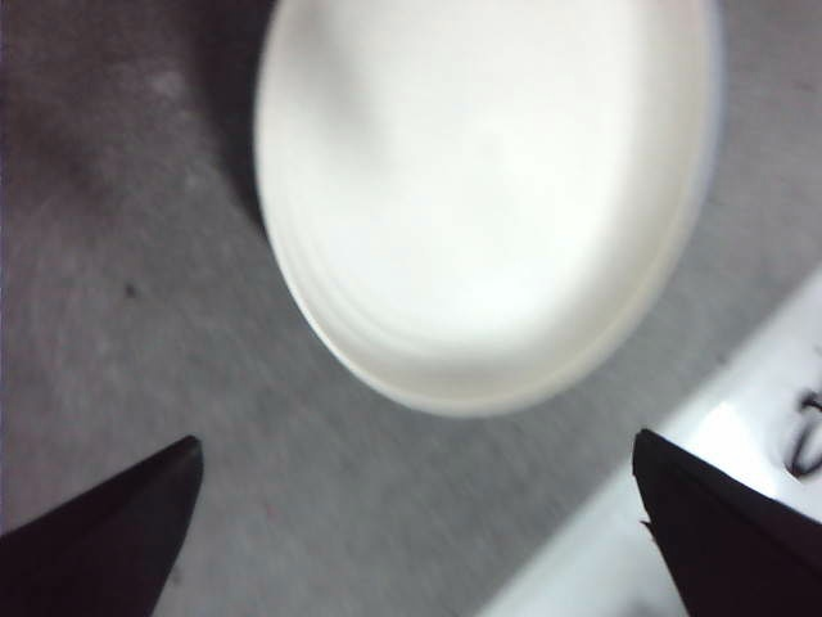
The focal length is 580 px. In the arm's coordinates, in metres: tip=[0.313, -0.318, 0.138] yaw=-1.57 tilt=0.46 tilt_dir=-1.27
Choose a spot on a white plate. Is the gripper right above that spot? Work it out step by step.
White plate: pixel (482, 193)
Spot straight below the gripper: (294, 324)
Gap right in the picture ~ 0.075 m
Gap up in the picture ~ 0.049 m
Picture right, in the arm's axes = (cos(yaw), sin(yaw)) = (cos(-1.57), sin(-1.57)) = (0.001, -1.000)
Picture up, in the arm's axes = (-sin(yaw), cos(yaw)) = (1.000, 0.001)
Move = gap right * picture right + gap up * picture up = 0.075 * (0.001, -1.000) + 0.049 * (1.000, 0.001) = (0.049, -0.075) m
Target = tip + move = (0.313, -0.318) + (0.049, -0.075) = (0.362, -0.393) m
Distance to move = sqrt(0.049**2 + (-0.075)**2) = 0.090 m
Lined up (within 0.02 m)? 0.090 >= 0.02, so no
